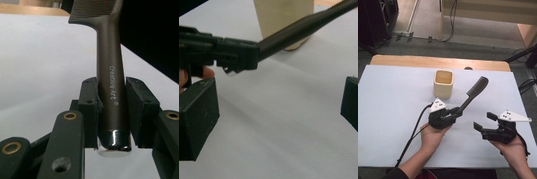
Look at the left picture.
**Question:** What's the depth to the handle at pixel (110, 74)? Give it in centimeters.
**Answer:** Maybe 9.4 centimeters.

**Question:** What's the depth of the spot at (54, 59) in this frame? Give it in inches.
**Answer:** Looks like 10.8 inches.

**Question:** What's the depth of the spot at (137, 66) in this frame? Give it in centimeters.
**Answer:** 36.7 centimeters, roughly.

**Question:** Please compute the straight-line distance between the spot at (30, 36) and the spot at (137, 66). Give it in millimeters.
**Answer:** 232 millimeters or so.

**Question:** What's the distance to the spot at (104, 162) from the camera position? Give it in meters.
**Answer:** 0.169 meters, roughly.

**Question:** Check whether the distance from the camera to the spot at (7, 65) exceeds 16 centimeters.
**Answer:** yes

